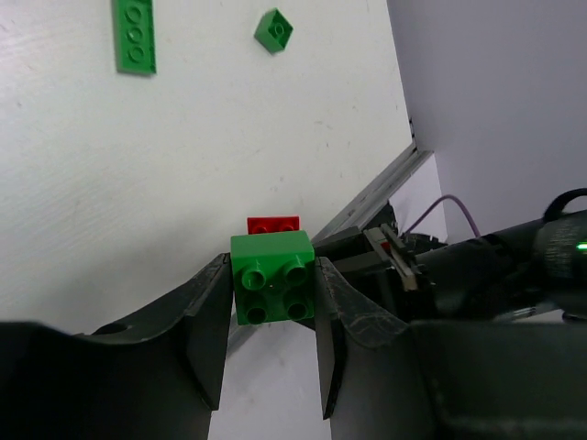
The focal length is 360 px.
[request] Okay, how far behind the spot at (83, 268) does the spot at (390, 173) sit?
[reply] 33.5 cm.
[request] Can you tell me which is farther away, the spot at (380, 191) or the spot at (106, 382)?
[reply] The spot at (380, 191).
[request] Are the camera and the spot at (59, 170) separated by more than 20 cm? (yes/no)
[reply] Yes.
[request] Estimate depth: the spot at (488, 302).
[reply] 20.9 cm.
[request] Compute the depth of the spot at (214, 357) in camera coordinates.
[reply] 10.8 cm.
